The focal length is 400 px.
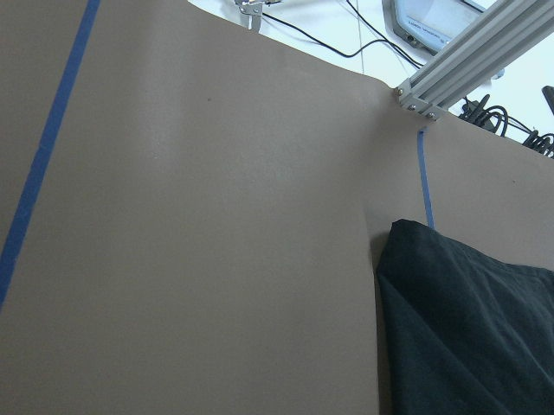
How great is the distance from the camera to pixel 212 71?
411 mm

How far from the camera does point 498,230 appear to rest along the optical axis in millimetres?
531

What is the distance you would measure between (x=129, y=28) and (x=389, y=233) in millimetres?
335

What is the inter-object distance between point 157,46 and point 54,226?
0.670 ft

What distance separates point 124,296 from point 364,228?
0.247 m

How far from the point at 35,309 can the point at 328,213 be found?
0.263 metres

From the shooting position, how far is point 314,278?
37.2cm

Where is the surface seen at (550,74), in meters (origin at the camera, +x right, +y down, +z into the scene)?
(0.739, -0.366, 1.084)

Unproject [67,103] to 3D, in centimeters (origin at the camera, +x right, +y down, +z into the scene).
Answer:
(-17.2, -8.7, 32.8)

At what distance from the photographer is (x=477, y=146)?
58.3cm

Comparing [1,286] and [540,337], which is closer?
[1,286]

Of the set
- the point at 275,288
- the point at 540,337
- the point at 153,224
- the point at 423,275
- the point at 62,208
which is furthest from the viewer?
the point at 540,337

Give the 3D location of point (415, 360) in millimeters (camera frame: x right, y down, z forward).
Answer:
(127, 140, 371)

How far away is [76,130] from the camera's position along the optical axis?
0.323 m

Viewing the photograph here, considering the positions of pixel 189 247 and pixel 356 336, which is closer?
pixel 189 247

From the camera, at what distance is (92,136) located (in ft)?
1.075

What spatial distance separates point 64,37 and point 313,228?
282mm

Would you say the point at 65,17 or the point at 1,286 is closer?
the point at 1,286

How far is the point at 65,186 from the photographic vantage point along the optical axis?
30.3 centimetres

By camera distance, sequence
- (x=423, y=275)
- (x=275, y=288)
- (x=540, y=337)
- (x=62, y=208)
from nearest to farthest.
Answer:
(x=62, y=208) → (x=275, y=288) → (x=423, y=275) → (x=540, y=337)

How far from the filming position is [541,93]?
1010 millimetres

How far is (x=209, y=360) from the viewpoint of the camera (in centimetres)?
30.2

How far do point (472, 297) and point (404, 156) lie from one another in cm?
18.5
